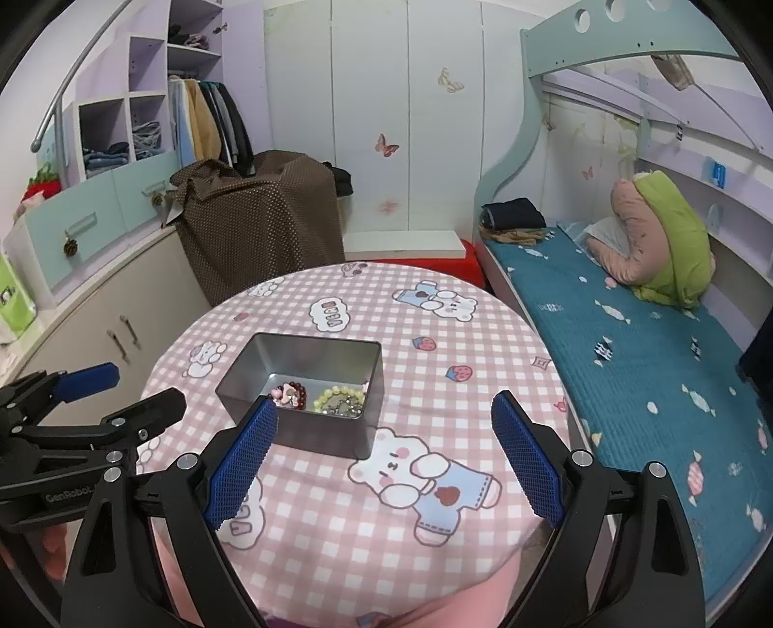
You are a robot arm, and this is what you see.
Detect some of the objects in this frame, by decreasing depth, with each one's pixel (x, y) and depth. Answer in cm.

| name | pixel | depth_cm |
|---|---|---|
| folded dark clothing | [342, 178] | 138.9 |
| folded dark clothing | [520, 213] | 135.0 |
| brown polka dot cloth | [237, 233] | 93.1 |
| gray metal box | [267, 361] | 33.8 |

